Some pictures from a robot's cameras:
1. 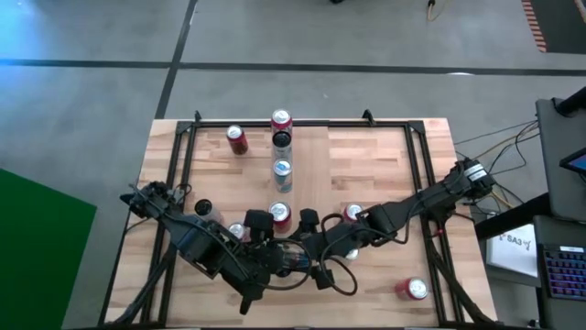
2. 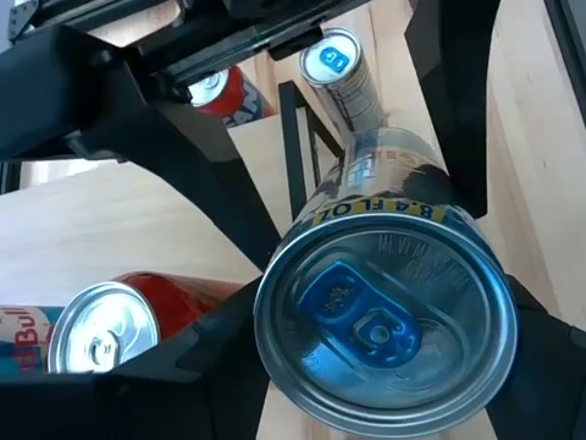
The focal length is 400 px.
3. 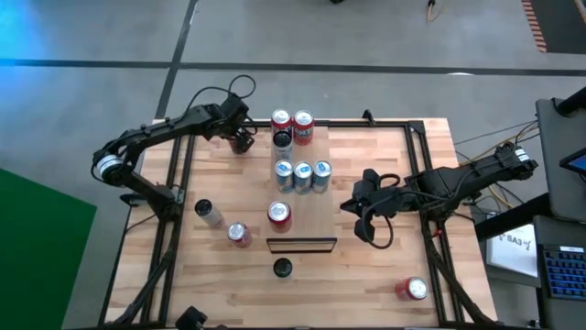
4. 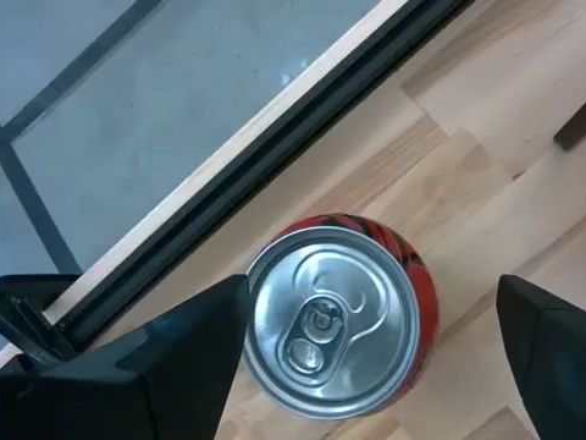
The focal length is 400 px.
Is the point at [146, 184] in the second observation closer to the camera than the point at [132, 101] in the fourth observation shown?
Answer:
yes
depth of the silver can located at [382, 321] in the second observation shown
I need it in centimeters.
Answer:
approx. 7.5 cm
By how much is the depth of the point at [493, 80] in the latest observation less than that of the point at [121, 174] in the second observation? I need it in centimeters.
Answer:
12.1 cm
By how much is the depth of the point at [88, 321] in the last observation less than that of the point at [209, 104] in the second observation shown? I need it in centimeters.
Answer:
9.1 cm
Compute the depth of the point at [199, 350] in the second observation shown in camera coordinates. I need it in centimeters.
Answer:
approx. 6.6 cm
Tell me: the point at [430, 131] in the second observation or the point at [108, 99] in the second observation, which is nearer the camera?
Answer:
the point at [108, 99] in the second observation
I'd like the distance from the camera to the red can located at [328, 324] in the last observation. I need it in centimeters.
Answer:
approx. 11.0 cm
